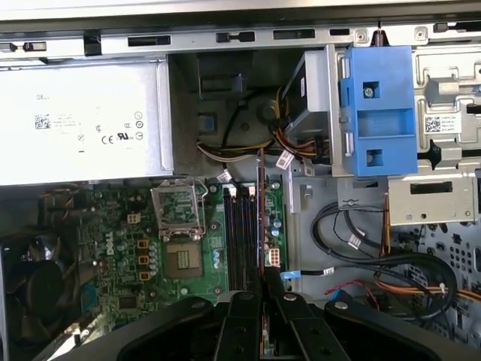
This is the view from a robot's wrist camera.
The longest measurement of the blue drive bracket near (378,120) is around 81 mm.
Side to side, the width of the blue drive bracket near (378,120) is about 45 mm.
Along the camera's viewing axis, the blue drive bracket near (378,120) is 193 mm out.
